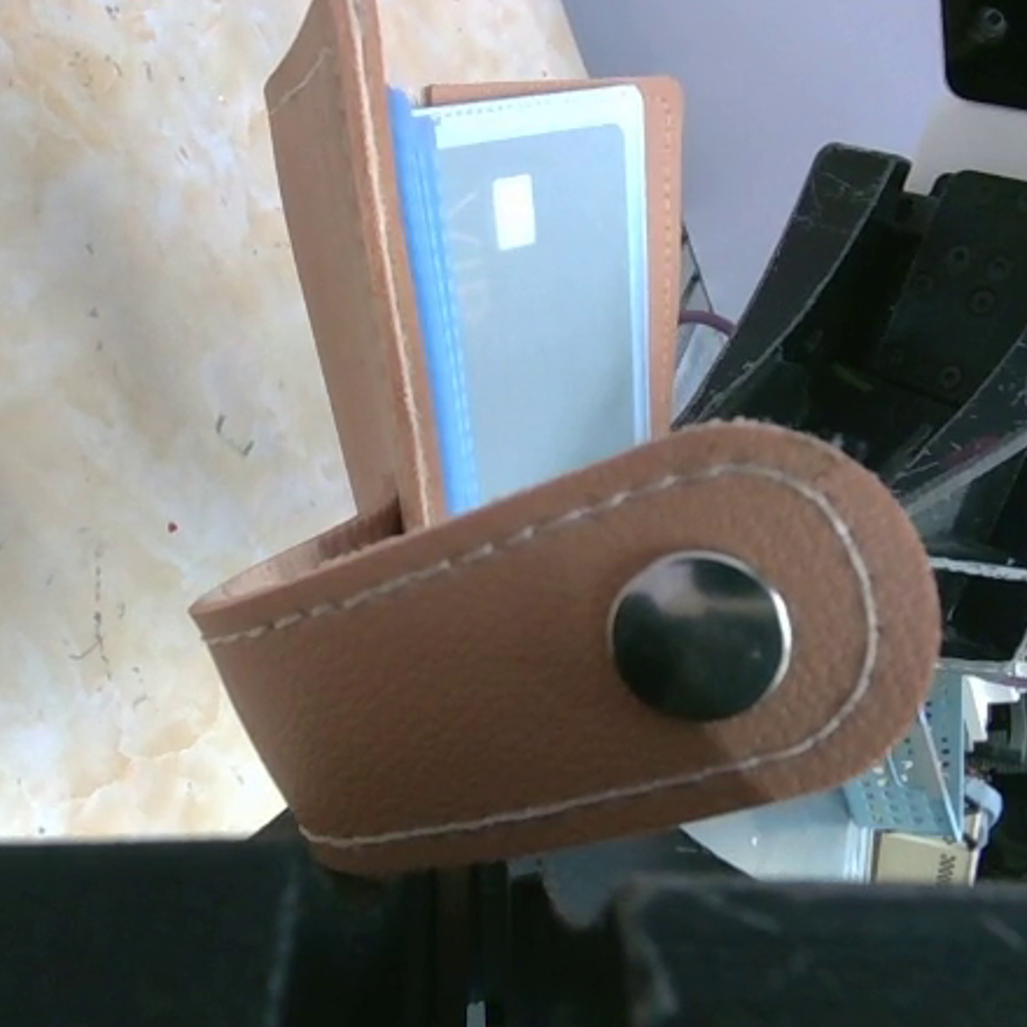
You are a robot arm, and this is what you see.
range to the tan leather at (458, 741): 6.8cm.
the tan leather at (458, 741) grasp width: 2.3cm.
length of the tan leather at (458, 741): 4.6cm.
